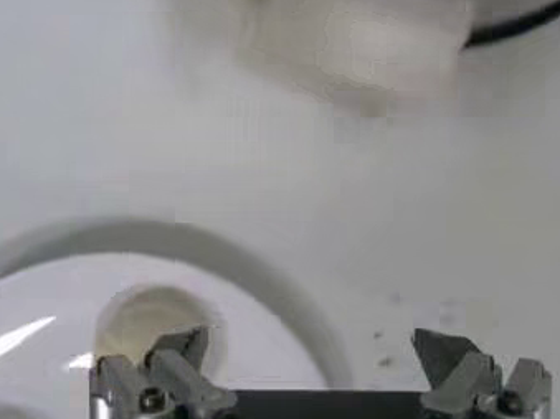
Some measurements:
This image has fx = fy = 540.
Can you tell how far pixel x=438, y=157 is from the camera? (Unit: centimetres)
40.1 centimetres.

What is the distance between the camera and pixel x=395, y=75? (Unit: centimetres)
26.6 centimetres.

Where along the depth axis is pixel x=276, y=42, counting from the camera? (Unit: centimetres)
25.7 centimetres.

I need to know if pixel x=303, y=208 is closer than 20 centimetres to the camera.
Nope.

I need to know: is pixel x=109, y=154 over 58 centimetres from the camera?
Nope.

